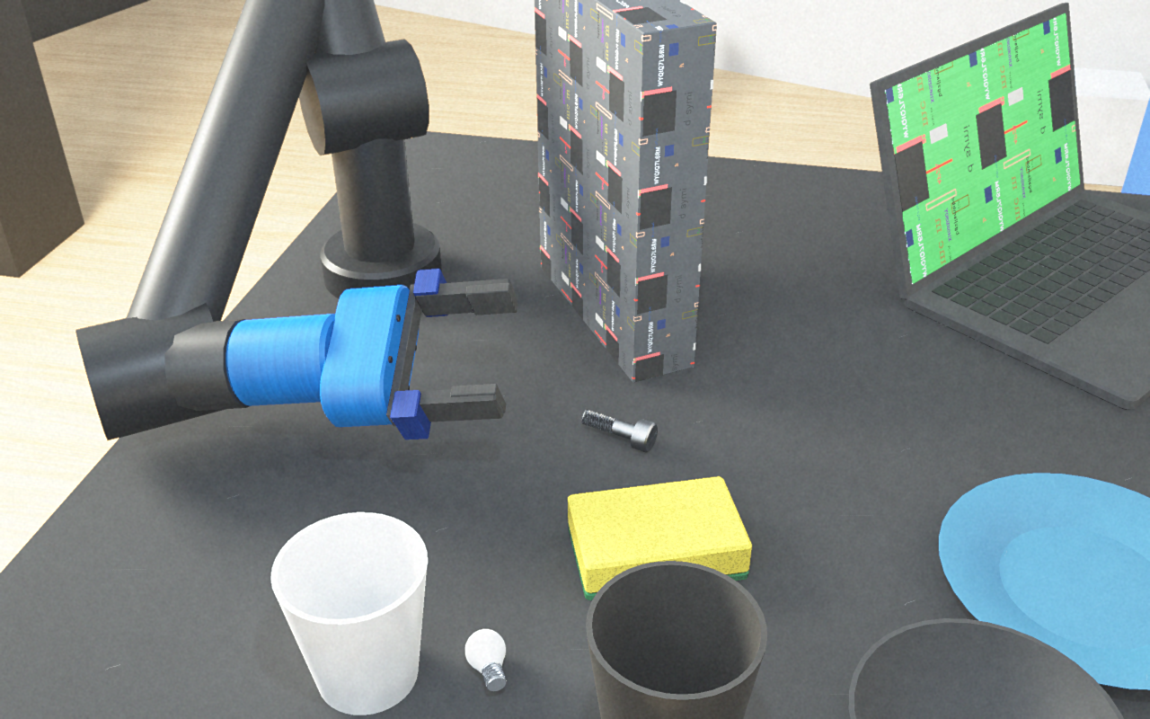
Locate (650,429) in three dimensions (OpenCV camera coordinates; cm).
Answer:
(5.5, 5.1, 82.0)

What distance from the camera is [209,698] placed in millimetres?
652

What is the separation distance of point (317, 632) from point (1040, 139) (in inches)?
33.33

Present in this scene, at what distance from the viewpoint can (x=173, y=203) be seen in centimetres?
82.8

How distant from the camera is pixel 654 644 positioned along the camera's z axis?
60.6 centimetres

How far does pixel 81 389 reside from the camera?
218.2cm

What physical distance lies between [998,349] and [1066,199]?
289 mm

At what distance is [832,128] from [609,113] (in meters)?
2.505

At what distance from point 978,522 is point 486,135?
2.570 m

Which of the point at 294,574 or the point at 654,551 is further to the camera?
the point at 654,551

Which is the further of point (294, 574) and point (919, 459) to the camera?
point (919, 459)

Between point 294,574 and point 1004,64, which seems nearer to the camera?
point 294,574

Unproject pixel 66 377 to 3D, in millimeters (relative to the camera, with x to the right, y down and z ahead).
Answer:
(-999, 34, 2217)

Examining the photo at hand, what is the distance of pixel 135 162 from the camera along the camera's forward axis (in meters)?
3.026

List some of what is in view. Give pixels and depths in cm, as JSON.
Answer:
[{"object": "sponge", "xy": [657, 529], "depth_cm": 72.2}, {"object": "bolt", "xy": [633, 432], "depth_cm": 82.2}]

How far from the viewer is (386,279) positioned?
0.980 m

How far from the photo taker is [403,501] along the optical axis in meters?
0.790

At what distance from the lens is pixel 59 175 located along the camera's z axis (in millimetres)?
2617
